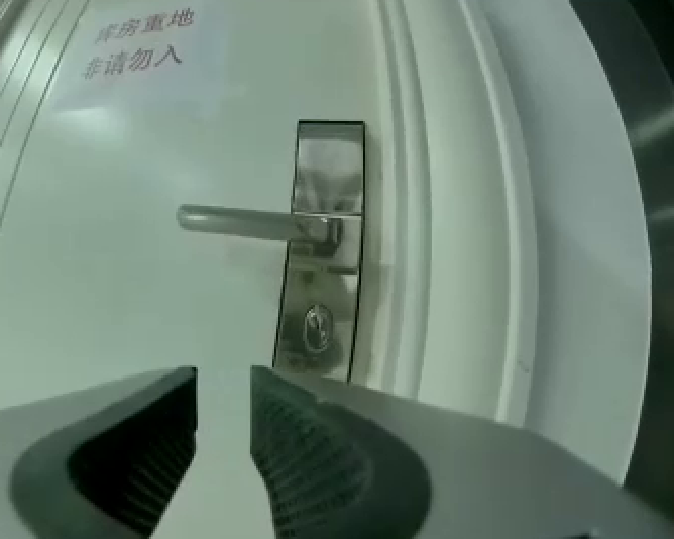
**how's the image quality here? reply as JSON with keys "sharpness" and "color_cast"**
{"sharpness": "a bit soft", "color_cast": "greenish"}

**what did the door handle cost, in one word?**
Unknown

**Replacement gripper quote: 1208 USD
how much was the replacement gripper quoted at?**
1208 USD

**Camera-to-steel lock plate at x=323, y=265 range (m)? Reply in plain English.**
Estimated at 0.297m.

**Give me the range from the camera to the paper notice at x=146, y=45. Use m. Reply in plain English.**
Around 0.315m.

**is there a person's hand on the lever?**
No, nobody's touching it.

**Give me the depth of the round lock at x=319, y=321. Use m. Reply in plain English.**
The round lock at x=319, y=321 sits about 0.292m away.

